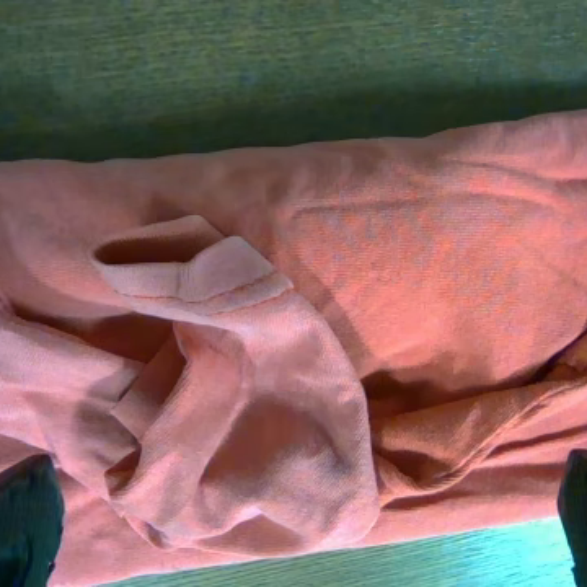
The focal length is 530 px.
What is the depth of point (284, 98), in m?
0.170
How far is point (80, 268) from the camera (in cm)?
13.7
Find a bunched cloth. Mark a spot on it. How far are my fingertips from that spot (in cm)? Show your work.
Where the fingertips would meet: at (309, 481), depth ≈ 9.5 cm
Bunched cloth: at (279, 326), depth ≈ 13.7 cm
Forward = object depth − fingertip depth = 13.7 − 9.5 = 4.2 cm
Right of the fingertips ≈ -0.8 cm
Down from the fingertips ≈ -2.5 cm
Distance = √(forward² + right² + down²) = √(4.2² + (-0.8)² + (-2.5)²) = 5.0 cm
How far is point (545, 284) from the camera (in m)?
0.153
